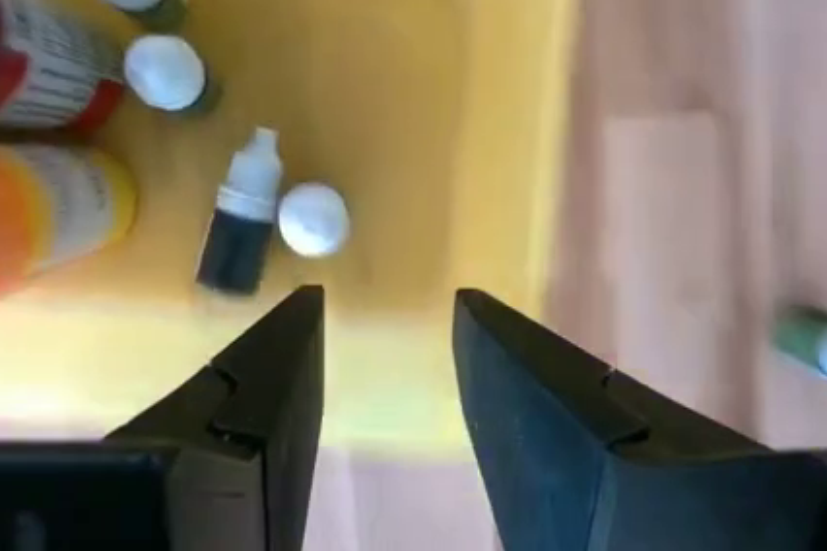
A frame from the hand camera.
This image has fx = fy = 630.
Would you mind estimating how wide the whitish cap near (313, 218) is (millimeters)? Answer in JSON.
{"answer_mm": 18}
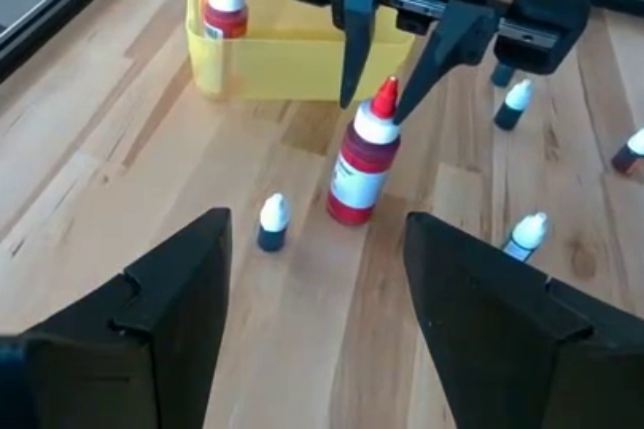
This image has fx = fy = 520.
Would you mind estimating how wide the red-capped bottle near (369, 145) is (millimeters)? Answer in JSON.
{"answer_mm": 33}
